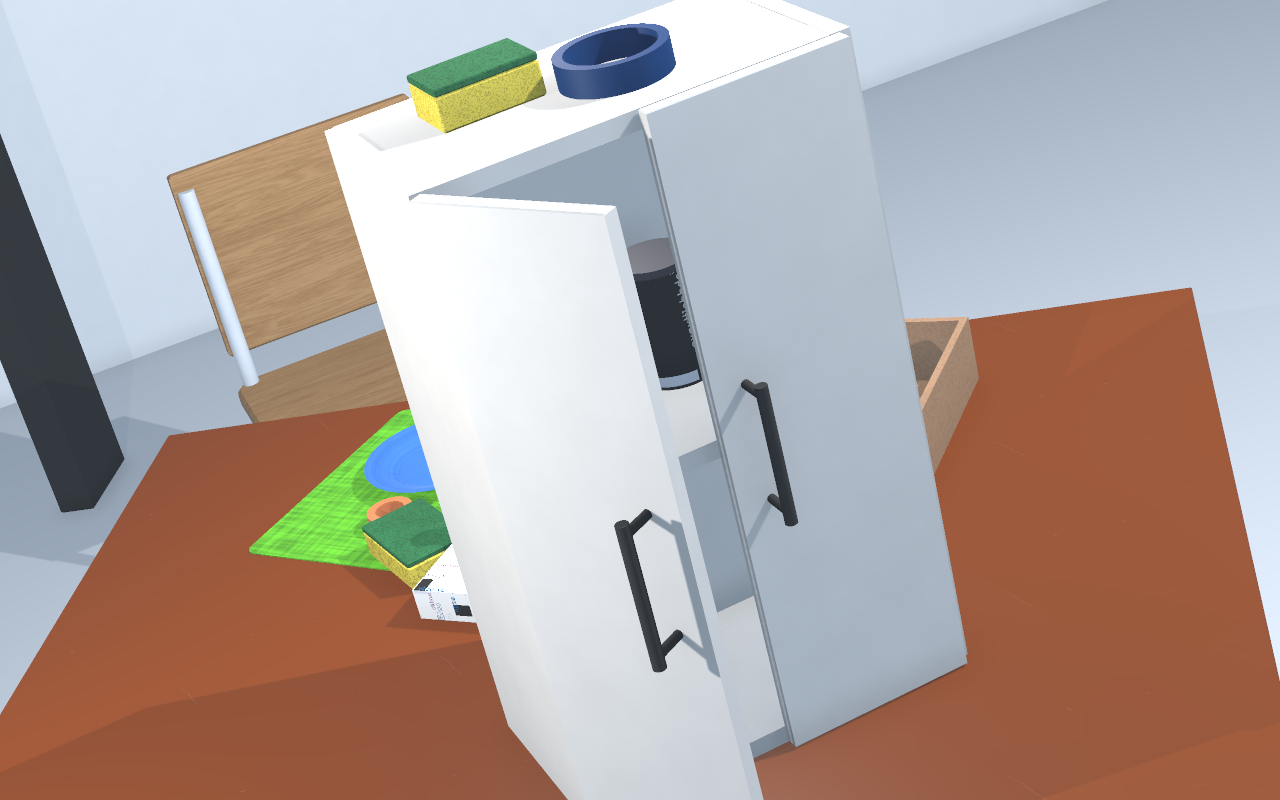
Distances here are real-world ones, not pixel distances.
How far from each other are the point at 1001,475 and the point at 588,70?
0.74 m

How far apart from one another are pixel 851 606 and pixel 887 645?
5.9 centimetres

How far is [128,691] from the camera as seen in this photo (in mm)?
2211

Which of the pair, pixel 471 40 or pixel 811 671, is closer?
pixel 811 671

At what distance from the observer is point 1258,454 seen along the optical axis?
3.73 metres

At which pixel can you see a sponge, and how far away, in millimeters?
[476, 85], 1674 millimeters

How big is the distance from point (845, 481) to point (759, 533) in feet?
0.28

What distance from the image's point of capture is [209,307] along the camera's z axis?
518.8cm

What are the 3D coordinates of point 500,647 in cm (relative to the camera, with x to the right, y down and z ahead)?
(-12.0, 21.3, 190.6)

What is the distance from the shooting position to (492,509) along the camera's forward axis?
1.72 metres

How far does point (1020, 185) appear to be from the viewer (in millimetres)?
4909

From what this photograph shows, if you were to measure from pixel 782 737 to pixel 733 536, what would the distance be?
226mm

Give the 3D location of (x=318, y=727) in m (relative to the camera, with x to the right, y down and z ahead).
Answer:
(-0.302, 0.307, 2.079)

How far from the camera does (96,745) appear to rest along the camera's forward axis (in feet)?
7.01

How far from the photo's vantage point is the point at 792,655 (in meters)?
1.85

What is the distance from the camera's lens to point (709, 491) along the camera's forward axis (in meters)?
2.02

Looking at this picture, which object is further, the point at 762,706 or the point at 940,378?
the point at 940,378

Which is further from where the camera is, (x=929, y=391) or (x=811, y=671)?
(x=929, y=391)
